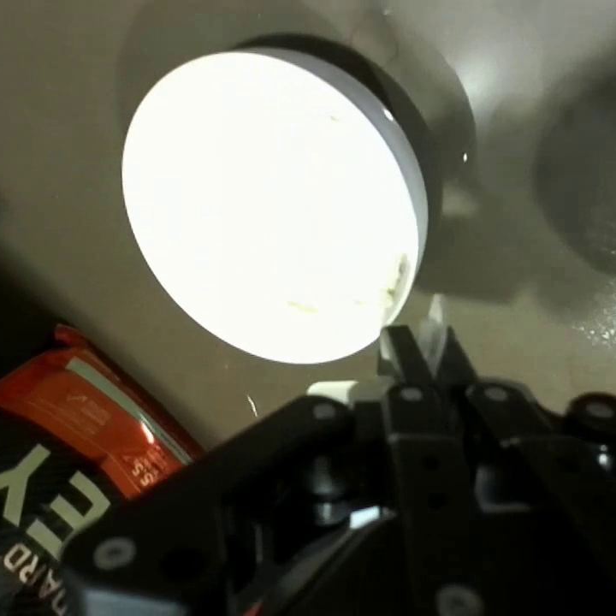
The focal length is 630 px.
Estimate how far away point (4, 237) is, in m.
0.50
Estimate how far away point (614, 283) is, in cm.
32.3
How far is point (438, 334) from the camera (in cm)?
16.0
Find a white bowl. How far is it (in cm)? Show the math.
Pixel: (275, 191)
Endpoints: (256, 49), (295, 363)
Span in the image = sqrt((295 - 256)^2 + (363 - 49)^2) = 316 px
Actual span ≈ 16.0 cm
Distance = focal length * actual span / span in the image = 630 * 16.0 / 316 = 31.9 cm
